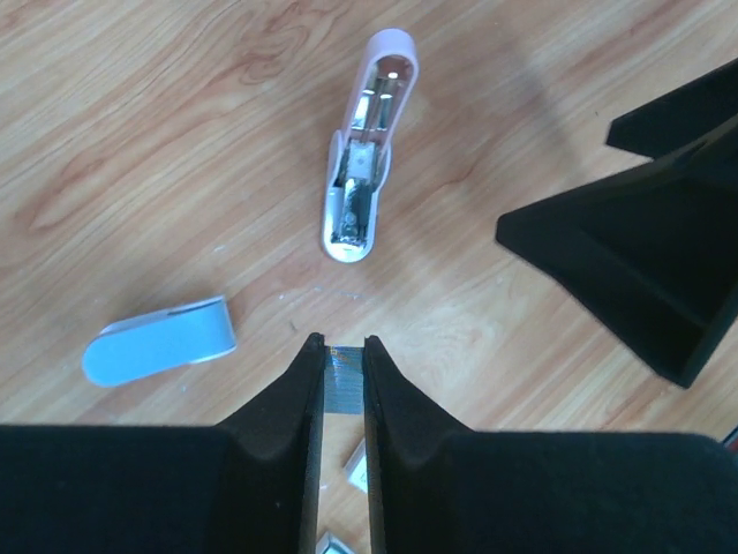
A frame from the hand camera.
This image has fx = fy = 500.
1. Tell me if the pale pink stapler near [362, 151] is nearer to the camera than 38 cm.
yes
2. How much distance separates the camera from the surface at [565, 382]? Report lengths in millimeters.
309 mm
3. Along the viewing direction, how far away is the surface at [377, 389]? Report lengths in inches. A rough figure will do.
4 in
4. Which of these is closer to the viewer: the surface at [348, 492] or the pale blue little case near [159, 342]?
the pale blue little case near [159, 342]
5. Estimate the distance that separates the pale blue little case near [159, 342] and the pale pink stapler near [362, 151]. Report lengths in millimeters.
132 mm
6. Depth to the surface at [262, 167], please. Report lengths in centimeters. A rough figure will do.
26 cm
